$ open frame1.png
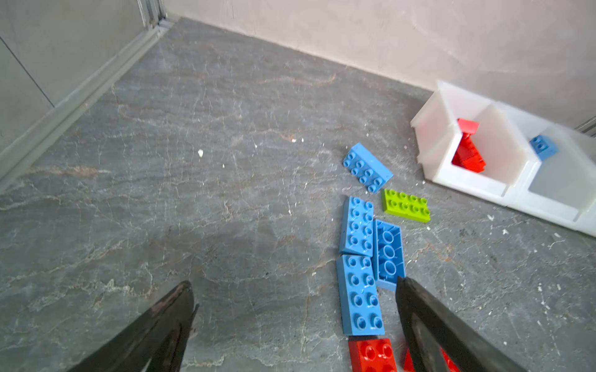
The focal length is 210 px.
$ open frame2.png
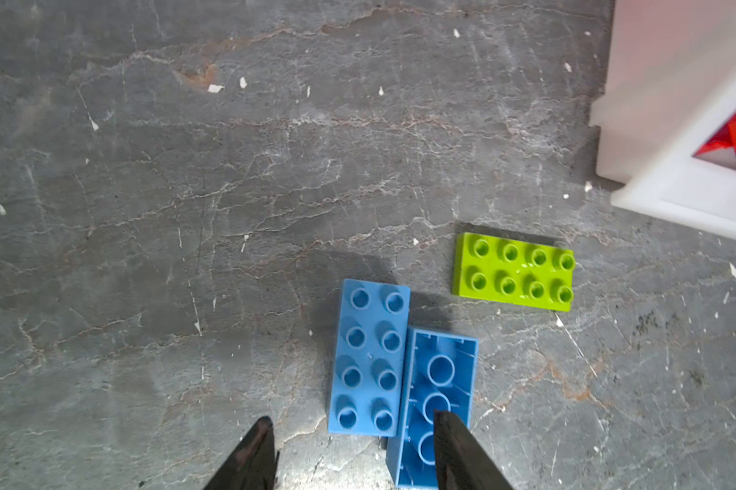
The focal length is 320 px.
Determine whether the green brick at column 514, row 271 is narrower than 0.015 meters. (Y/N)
N

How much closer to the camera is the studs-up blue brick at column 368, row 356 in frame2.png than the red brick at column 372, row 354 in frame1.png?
0.029 meters

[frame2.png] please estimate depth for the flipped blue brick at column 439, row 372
0.150 meters

